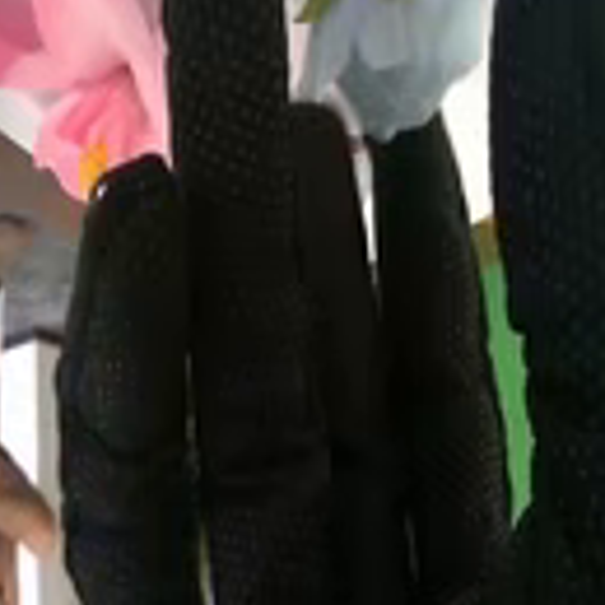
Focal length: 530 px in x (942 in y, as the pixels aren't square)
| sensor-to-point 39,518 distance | 215 cm |
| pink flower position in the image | 95,2 |
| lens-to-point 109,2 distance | 14 cm |
